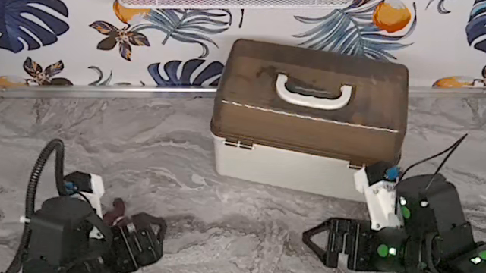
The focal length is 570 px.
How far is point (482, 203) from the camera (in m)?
1.059
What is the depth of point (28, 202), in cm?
61.0
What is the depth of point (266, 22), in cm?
114.5
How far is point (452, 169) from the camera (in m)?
1.110
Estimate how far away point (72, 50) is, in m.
1.203
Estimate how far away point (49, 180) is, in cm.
109.6
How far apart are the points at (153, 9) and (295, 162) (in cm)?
42.9
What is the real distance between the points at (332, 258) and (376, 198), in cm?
10.4
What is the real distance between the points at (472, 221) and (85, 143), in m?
0.757
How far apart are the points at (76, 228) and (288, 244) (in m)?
0.477
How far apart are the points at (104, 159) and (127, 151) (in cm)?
5.0
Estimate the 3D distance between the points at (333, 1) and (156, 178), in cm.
45.9
